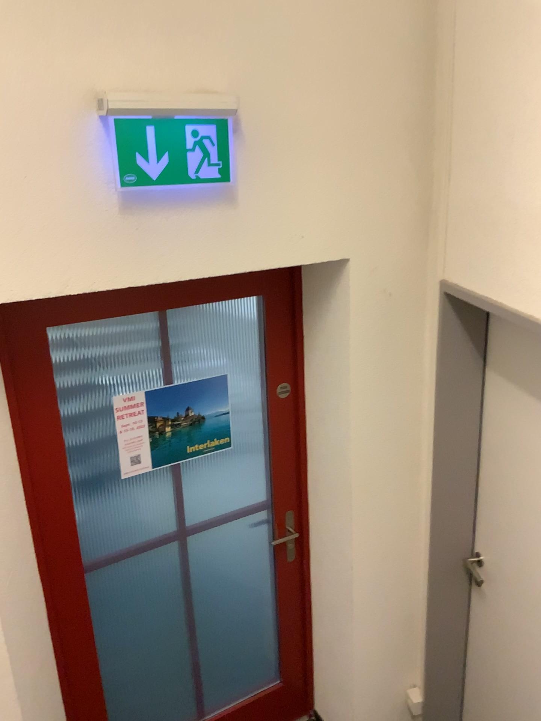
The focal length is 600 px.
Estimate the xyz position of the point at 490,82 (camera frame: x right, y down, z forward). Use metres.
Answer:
(0.57, -0.70, 1.55)

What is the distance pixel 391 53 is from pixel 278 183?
1.77 ft

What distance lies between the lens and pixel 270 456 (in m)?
2.35

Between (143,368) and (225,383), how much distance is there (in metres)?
0.36

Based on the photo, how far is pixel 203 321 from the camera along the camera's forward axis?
316cm

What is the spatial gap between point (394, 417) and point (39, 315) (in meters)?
1.24

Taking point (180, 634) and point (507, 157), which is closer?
point (507, 157)

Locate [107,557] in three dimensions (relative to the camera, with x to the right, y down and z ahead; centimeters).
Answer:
(-56, 71, 208)

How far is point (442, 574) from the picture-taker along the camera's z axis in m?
2.28

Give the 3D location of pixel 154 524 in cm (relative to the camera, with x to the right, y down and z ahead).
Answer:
(-41, 62, 216)

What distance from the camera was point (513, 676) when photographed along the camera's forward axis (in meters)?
1.92

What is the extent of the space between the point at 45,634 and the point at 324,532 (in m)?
1.05

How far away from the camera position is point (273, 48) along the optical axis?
1.61m

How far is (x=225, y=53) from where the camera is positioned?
60.4 inches

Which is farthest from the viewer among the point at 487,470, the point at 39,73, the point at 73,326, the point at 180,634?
the point at 180,634

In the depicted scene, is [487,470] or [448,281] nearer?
[448,281]

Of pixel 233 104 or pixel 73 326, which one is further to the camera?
pixel 73 326

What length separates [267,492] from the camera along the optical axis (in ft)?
7.86

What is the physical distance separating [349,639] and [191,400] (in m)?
1.21

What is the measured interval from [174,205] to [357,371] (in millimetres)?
829

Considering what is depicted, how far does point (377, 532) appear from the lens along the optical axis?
7.29ft

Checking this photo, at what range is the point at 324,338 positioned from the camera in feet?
6.93

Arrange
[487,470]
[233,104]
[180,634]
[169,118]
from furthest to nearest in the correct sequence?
1. [180,634]
2. [487,470]
3. [233,104]
4. [169,118]
